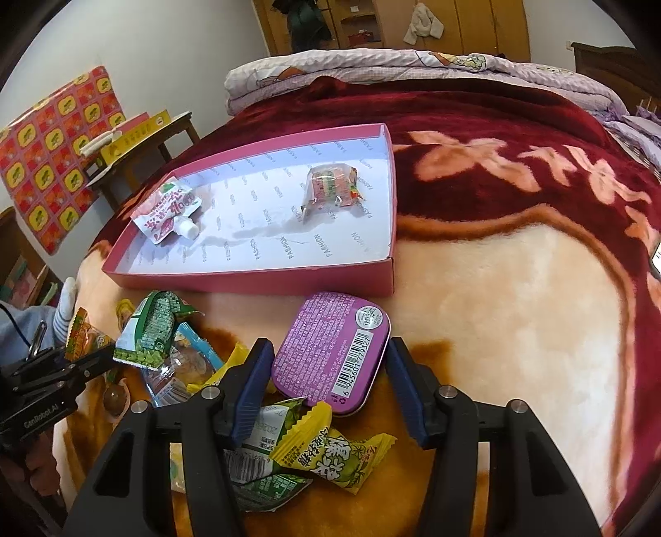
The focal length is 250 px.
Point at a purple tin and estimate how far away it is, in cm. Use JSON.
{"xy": [330, 351], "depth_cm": 11.2}
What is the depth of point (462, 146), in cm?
22.9
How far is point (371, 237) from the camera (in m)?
0.167
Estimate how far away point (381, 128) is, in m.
0.210
